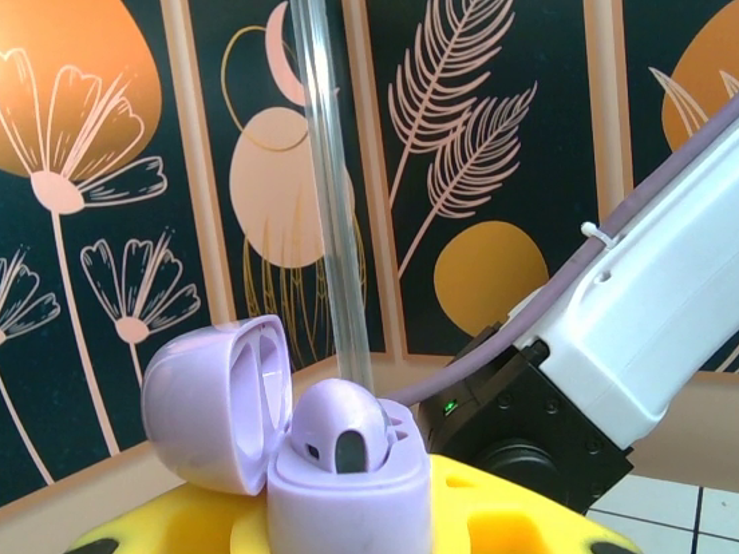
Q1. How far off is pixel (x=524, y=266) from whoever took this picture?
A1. 75.4 centimetres.

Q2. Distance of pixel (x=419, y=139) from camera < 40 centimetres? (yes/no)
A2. No.

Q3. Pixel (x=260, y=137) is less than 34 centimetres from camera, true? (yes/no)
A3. No.

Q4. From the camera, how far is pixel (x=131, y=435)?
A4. 60.0 centimetres.

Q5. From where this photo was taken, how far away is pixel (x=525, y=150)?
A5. 72.7 centimetres.

